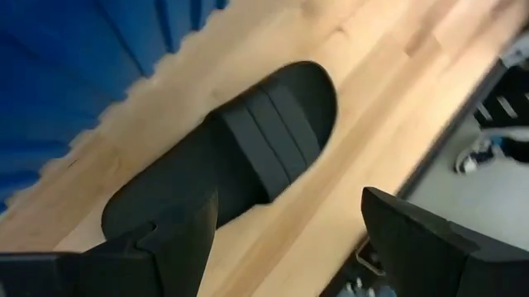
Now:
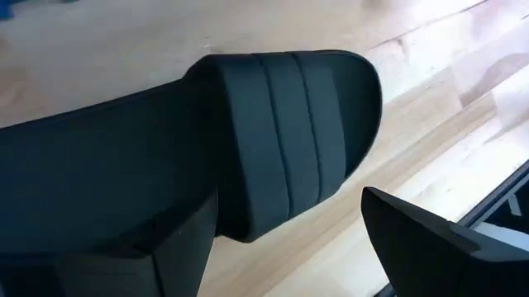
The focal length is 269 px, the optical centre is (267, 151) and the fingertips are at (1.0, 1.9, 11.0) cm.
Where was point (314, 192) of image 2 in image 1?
[302, 164]
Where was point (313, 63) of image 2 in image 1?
[275, 87]
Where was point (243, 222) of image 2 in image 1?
[264, 193]
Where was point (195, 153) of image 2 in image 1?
[225, 164]
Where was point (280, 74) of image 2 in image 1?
[256, 104]
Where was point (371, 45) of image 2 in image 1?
[318, 43]
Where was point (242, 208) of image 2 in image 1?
[261, 186]
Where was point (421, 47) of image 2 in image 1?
[360, 26]
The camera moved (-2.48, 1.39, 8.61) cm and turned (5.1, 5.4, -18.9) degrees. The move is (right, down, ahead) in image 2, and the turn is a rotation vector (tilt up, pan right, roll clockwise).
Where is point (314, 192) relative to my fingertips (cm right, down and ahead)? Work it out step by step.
Match in image 1: (302, 164)
Lens distortion: small
With the camera's turn undone = (302, 164) rotated by (-5.1, -5.4, 18.9) degrees = (267, 194)
Shift in x = 267 - 314 = -47 px
Pixels from centre = 267 - 267 = 0 px
Depth = (focal length × move right - pixels from centre × move ahead) / shift = (269 × (-2.48) - 0 × 8.61) / (-47) = (-667.12 - 0) / (-47) = -667.12 / (-47) = 14.2 cm
Right of the camera = (x - centre x) × depth / focal length = (314 - 267) × 14.2 / 269 = 2.5 cm
Down from the camera = (y - centre y) × depth / focal length = (192 - 151) × 14.2 / 269 = 2.2 cm
From the fingertips = (right, down, depth) - fingertips = (2.5, 2.2, 14.2) - (1.0, 1.9, 11.0) = (1.5, 0.3, 3.2) cm
Between the fingers? no
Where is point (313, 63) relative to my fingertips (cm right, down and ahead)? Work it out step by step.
Match in image 1: (275, 87)
Lens distortion: small
With the camera's turn undone = (275, 87) rotated by (-5.1, -5.4, 18.9) degrees = (266, 113)
Shift in y = 113 - 63 = 50 px
Pixels from centre = 113 - 151 = -38 px
Depth = (focal length × move down - pixels from centre × move ahead) / shift = (269 × 1.39 - (-38) × 8.61) / 50 = (373.91 - (-327.18)) / 50 = 701.09 / 50 = 14.0 cm
Right of the camera = (x - centre x) × depth / focal length = (313 - 267) × 14.0 / 269 = 2.4 cm
Down from the camera = (y - centre y) × depth / focal length = (63 - 151) × 14.0 / 269 = -4.6 cm
From the fingertips = (right, down, depth) - fingertips = (2.4, -4.6, 14.0) - (1.0, 1.9, 11.0) = (1.4, -6.5, 3.0) cm
Between the fingers? no
